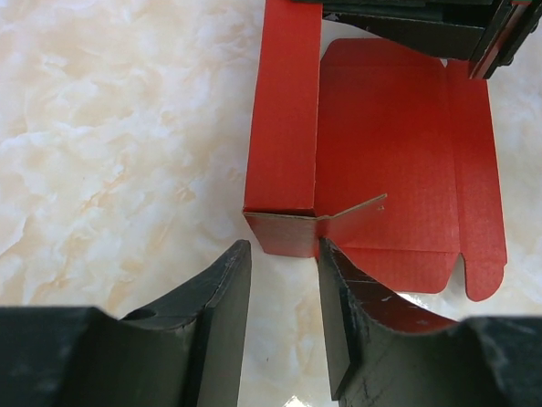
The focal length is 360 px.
Measured from the camera, the spot at column 484, row 284 is 18.3 cm away.
The spot at column 165, row 317 lies at a distance from the spot at column 484, row 284 of about 17.5 cm.
Relative to the camera, the spot at column 500, row 309 sits at a depth of 19.3 cm.
A straight line from the spot at column 270, row 153 to the spot at column 264, row 44 would be 4.5 cm long.
The range from the camera to the spot at column 43, row 67 is 21.3 cm.
